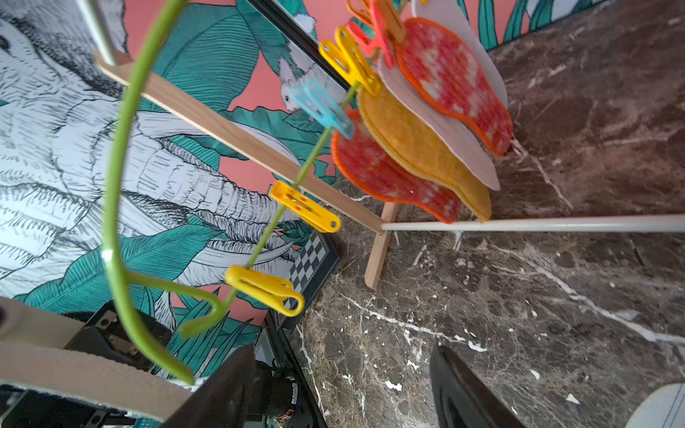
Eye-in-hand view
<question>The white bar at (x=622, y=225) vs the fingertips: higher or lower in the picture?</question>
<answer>higher</answer>
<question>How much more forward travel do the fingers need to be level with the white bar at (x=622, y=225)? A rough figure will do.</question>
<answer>~0.13m</answer>
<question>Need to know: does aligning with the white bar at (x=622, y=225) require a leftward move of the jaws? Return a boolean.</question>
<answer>false</answer>
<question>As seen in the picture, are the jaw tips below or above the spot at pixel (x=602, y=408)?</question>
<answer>above</answer>
